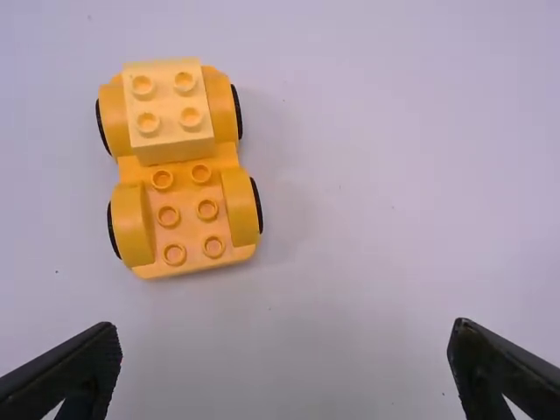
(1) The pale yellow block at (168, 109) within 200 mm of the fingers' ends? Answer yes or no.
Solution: Yes
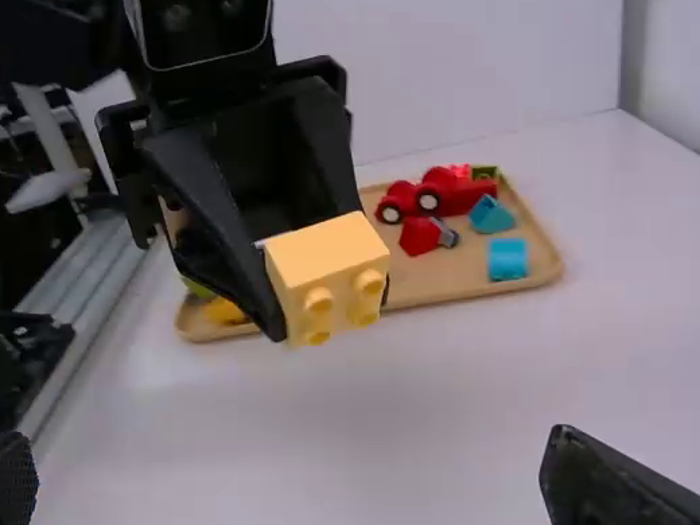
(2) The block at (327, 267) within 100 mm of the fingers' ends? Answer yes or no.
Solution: Yes
